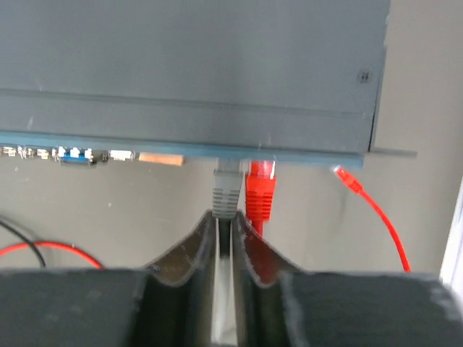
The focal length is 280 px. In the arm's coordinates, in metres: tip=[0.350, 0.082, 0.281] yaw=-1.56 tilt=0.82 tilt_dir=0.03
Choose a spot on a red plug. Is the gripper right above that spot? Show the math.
Red plug: at (260, 189)
Spot straight below the gripper: (224, 214)
Error right in the image ≈ 0.017 m
Error up in the image ≈ 0.015 m
Image right, in the arm's axes = (cos(yaw), sin(yaw)) = (cos(-1.56), sin(-1.56)) = (0.011, -1.000)
Image up, in the arm's axes = (-sin(yaw), cos(yaw)) = (1.000, 0.011)
Move = error right · image right + error up · image up = 0.017 · (0.011, -1.000) + 0.015 · (1.000, 0.011) = (0.015, -0.017) m
New position = tip + move = (0.350, 0.082) + (0.015, -0.017) = (0.365, 0.065) m
Length of the move = √(0.015² + (-0.017)²) = 0.023 m
Lined up (within 0.02 m)? 0.023 ≥ 0.02, so no
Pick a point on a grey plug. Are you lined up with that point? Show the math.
Grey plug: at (226, 189)
Spot straight below the gripper: (224, 214)
Error right in the image ≈ 0.001 m
Error up in the image ≈ 0.014 m
Image right, in the arm's axes = (cos(yaw), sin(yaw)) = (cos(-1.56), sin(-1.56)) = (0.011, -1.000)
Image up, in the arm's axes = (-sin(yaw), cos(yaw)) = (1.000, 0.011)
Move = error right · image right + error up · image up = 0.001 · (0.011, -1.000) + 0.014 · (1.000, 0.011) = (0.014, -0.001) m
New position = tip + move = (0.350, 0.082) + (0.014, -0.001) = (0.364, 0.081) m
Length of the move = √(0.014² + (-0.001)²) = 0.014 m
Lined up (within 0.02 m)? 0.014 < 0.02, so yes
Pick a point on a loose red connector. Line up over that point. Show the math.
Loose red connector: at (347, 180)
Spot straight below the gripper: (224, 214)
Error right in the image ≈ 0.172 m
Error up in the image ≈ 0.001 m
Image right, in the arm's axes = (cos(yaw), sin(yaw)) = (cos(-1.56), sin(-1.56)) = (0.011, -1.000)
Image up, in the arm's axes = (-sin(yaw), cos(yaw)) = (1.000, 0.011)
Move = error right · image right + error up · image up = 0.172 · (0.011, -1.000) + 0.001 · (1.000, 0.011) = (0.003, -0.172) m
New position = tip + move = (0.350, 0.082) + (0.003, -0.172) = (0.353, -0.090) m
Length of the move = √(0.003² + (-0.172)²) = 0.172 m
Lined up before moving (within 0.02 m)? 0.172 ≥ 0.02, so no
